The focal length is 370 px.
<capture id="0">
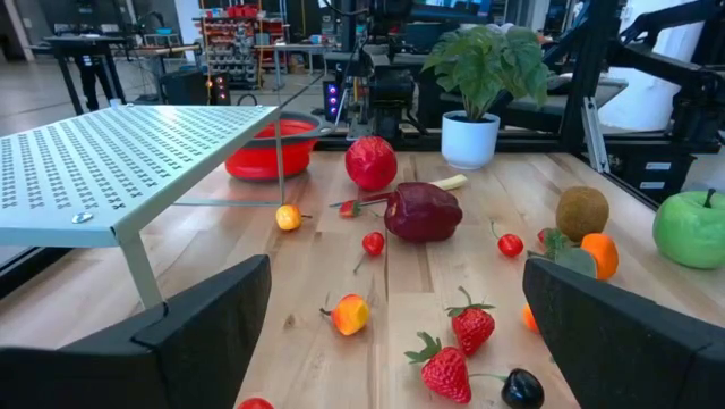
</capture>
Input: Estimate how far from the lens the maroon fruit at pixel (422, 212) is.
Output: 41.7 cm
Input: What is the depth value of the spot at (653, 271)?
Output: 38.4 cm
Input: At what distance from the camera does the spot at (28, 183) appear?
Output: 23.9 cm
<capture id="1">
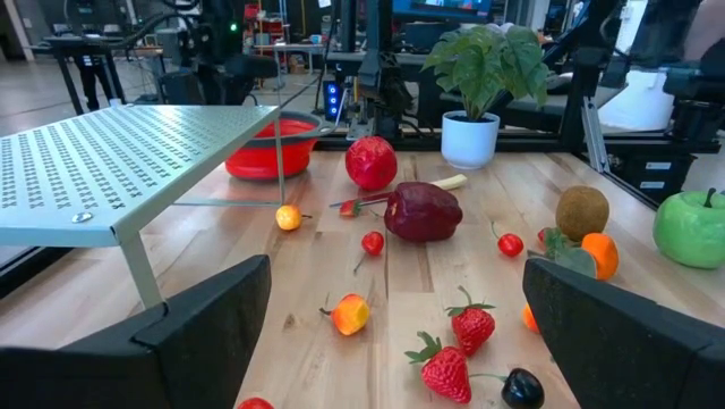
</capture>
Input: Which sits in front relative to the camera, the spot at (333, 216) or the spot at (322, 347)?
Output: the spot at (322, 347)
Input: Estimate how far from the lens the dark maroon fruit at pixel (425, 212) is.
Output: 41.7 cm
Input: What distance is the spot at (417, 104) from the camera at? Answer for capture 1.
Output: 87.3 cm
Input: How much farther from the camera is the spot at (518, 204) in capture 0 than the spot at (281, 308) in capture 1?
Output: 19.2 cm
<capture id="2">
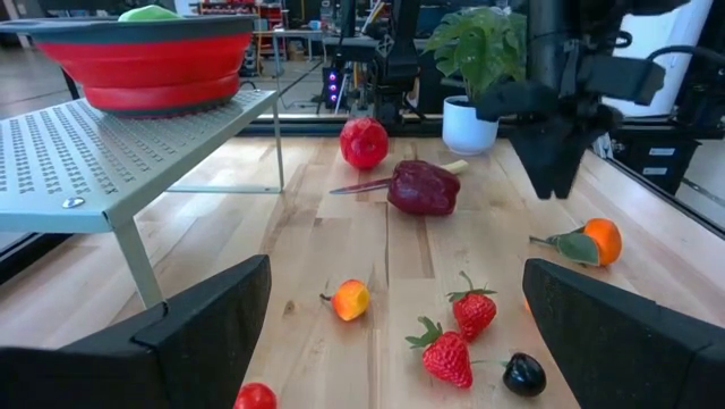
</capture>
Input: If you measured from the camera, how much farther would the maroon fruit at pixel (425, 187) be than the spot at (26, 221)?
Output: 26.3 cm
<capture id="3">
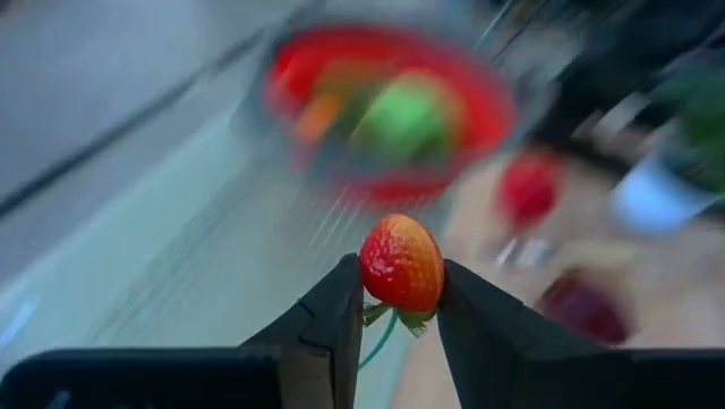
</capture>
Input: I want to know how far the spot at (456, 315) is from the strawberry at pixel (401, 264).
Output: 1.8 cm
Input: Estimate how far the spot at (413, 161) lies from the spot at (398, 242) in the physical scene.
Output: 15.6 cm
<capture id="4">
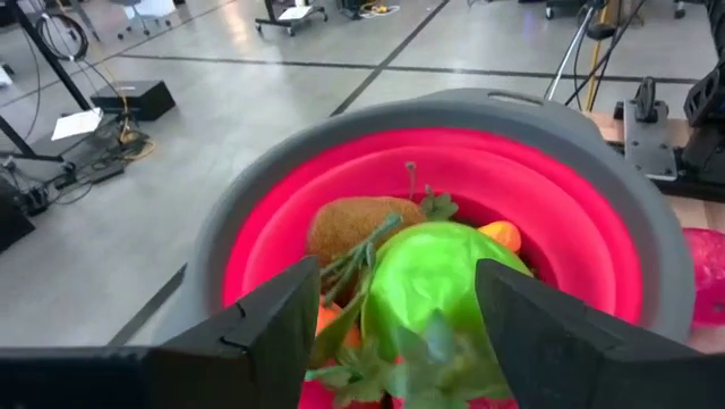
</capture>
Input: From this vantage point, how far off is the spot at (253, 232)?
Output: 19.7 cm
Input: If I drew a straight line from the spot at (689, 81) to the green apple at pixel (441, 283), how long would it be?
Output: 284.3 cm
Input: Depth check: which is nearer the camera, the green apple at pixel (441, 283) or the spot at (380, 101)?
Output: the green apple at pixel (441, 283)
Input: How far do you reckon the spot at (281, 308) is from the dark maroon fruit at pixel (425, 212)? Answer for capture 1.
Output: 18.8 cm
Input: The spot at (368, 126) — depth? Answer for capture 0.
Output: 74.5 cm
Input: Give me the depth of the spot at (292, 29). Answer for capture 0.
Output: 379.0 cm
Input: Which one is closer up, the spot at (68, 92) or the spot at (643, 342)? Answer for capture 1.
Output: the spot at (643, 342)
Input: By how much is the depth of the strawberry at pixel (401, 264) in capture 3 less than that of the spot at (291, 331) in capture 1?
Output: 21.4 cm
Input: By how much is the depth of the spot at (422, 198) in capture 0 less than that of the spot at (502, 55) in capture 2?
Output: 16.4 cm
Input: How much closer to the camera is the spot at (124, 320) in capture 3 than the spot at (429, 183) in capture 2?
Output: 12.0 cm
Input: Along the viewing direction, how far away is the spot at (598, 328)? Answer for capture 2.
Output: 7.8 cm
